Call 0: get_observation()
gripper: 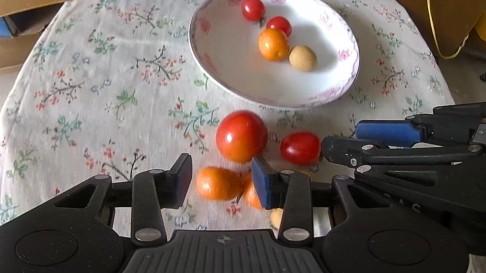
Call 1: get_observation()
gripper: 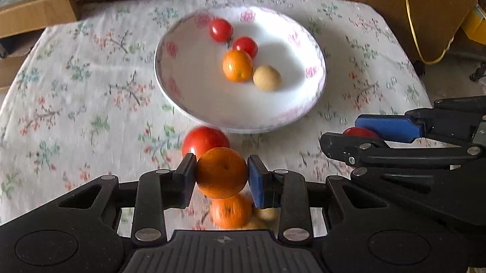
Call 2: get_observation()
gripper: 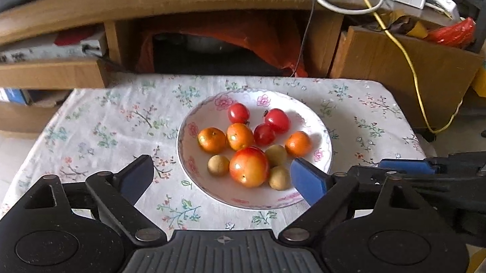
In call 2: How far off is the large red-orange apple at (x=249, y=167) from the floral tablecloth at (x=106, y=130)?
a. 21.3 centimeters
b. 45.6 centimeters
a. 21.3 centimeters
